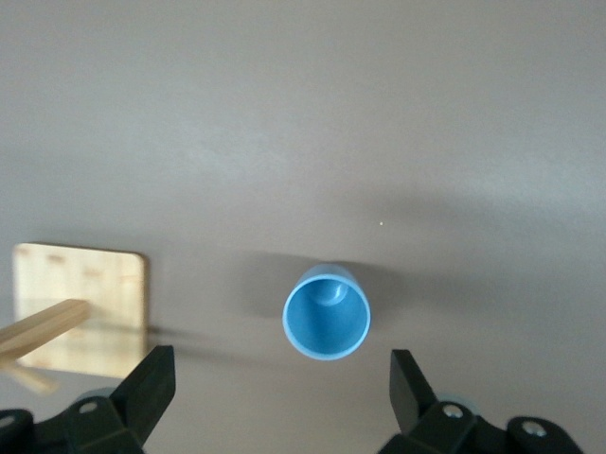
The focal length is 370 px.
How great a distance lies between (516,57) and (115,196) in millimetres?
468

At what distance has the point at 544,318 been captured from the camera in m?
0.42

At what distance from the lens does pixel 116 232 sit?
1.429 ft

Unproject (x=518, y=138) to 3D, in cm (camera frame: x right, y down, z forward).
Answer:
(22.8, -10.0, 39.1)

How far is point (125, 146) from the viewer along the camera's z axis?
42.0 centimetres

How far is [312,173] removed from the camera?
0.41m

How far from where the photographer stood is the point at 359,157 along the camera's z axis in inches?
15.95

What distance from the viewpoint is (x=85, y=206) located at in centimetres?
43.3

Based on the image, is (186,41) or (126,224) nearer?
(186,41)

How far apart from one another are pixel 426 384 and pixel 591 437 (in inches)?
18.62

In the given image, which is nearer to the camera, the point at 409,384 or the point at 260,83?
the point at 409,384

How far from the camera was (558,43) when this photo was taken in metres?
0.38

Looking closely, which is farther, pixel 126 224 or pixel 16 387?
pixel 16 387

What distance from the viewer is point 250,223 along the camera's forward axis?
1.390ft

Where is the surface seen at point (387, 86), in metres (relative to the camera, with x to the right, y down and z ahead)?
(0.088, -0.155, 0.393)

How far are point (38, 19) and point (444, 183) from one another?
0.49 meters

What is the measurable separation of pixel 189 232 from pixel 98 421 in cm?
34.5

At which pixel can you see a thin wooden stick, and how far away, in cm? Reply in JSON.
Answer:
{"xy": [44, 326], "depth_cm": 37.0}
